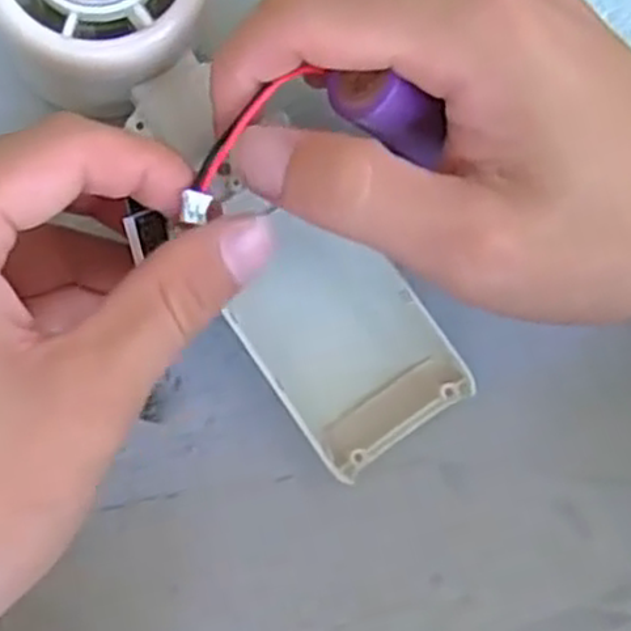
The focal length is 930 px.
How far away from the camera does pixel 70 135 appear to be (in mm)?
180

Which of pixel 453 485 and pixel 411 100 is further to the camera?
pixel 453 485

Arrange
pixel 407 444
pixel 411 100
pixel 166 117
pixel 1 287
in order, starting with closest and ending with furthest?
pixel 1 287 → pixel 411 100 → pixel 166 117 → pixel 407 444

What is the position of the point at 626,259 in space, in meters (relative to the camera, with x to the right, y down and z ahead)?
(0.064, -0.012, 0.199)

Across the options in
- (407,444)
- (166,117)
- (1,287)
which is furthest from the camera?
(407,444)

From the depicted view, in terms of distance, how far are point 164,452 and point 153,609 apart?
0.130 ft

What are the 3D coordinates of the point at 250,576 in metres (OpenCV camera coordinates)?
(-0.017, 0.067, 0.245)

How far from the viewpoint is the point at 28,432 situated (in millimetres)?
167

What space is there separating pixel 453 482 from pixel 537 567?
0.097 ft

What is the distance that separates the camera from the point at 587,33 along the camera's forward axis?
0.646 feet

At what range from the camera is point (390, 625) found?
0.244 meters

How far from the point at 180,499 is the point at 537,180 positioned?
124 mm

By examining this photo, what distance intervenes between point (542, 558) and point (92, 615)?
0.383 feet

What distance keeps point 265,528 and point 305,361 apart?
0.149 feet

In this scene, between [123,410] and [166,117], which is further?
[166,117]

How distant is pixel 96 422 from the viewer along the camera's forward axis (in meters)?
0.176

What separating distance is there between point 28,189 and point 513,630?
0.540 ft

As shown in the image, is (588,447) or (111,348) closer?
(111,348)

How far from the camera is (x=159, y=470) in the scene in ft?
0.807

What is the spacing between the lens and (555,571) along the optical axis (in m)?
0.251

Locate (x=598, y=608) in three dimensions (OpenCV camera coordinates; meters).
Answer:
(0.071, 0.074, 0.250)

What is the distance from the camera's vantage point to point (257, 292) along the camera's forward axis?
236 millimetres

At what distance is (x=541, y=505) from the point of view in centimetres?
25.3
